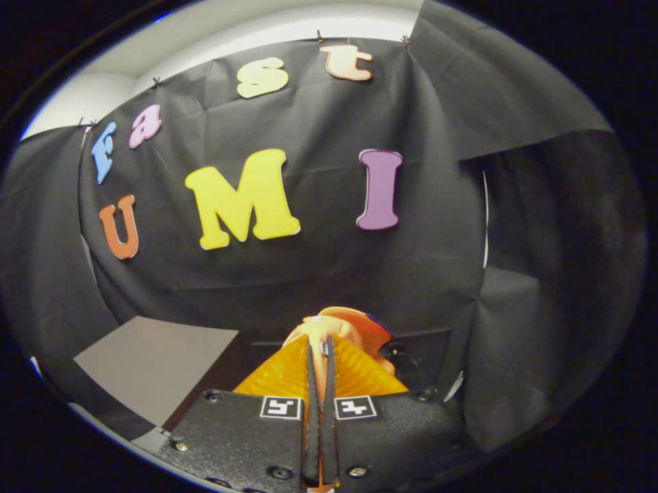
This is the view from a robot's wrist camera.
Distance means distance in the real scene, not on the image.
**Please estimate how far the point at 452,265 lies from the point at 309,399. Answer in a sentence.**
That's roughly 694 millimetres.

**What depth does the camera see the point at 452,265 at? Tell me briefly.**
631 millimetres from the camera.

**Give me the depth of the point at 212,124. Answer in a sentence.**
That's 558 millimetres.

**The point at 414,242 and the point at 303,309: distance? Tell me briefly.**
Close to 443 millimetres.

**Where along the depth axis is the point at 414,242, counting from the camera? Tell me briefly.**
About 657 millimetres from the camera.

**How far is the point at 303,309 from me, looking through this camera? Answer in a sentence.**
It's about 718 millimetres away.

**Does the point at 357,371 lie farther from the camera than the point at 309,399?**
Yes.

